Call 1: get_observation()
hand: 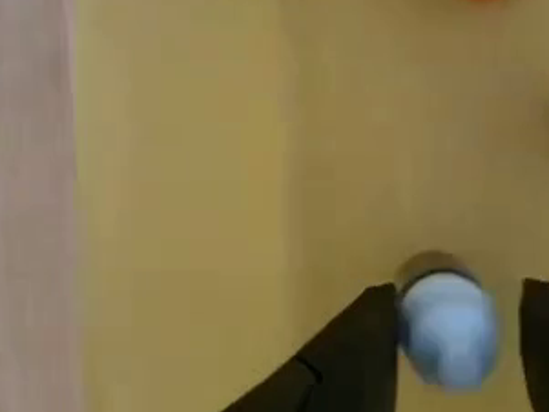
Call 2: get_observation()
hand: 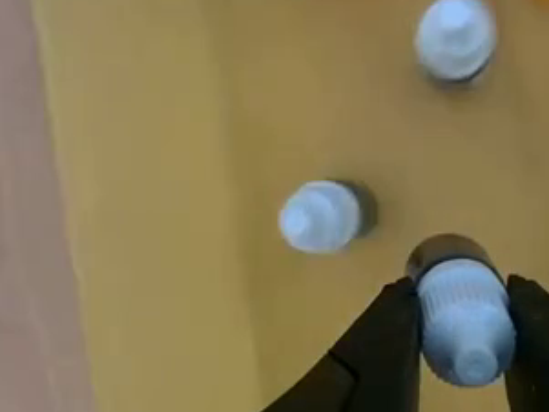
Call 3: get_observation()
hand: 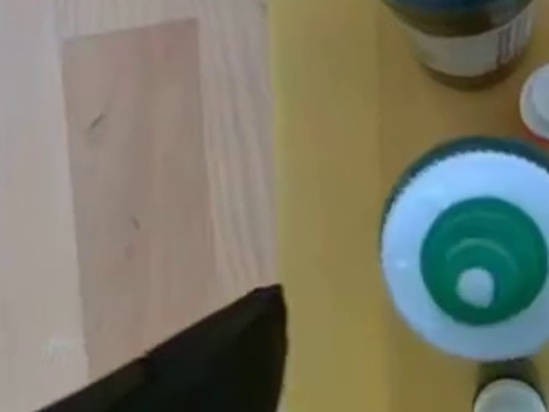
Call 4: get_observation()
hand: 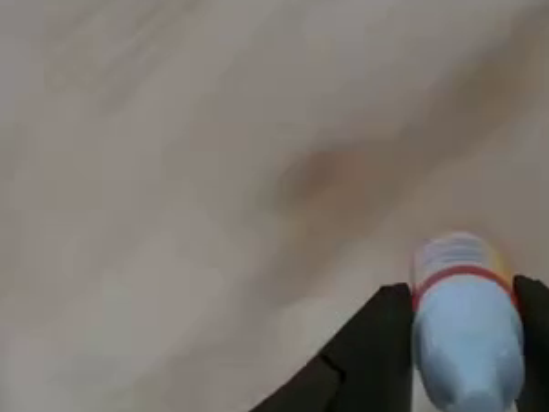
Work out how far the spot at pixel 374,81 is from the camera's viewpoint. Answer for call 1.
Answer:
5.3 inches
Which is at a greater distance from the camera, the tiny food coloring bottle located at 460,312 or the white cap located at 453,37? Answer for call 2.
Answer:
the white cap
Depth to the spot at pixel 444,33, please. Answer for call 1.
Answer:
5.1 inches
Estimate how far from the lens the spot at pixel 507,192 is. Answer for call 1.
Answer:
4.9 inches
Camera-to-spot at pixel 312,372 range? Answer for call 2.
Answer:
2.8 inches
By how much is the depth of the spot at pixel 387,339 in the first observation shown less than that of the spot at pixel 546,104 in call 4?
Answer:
1.3 inches
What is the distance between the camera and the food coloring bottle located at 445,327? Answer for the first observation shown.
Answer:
3.7 inches
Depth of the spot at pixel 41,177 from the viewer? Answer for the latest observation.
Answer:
6.5 inches
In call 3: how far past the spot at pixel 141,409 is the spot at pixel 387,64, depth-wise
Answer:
4.1 inches
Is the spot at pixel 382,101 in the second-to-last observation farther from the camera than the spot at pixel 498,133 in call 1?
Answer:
yes
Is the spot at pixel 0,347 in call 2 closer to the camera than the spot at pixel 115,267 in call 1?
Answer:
no
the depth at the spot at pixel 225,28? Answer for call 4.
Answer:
5.4 inches
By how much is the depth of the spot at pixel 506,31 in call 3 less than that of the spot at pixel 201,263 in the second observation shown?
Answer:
3.3 inches
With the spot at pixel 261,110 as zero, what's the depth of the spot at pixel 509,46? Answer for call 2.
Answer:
-1.0 inches
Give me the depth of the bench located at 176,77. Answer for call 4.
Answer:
5.6 inches
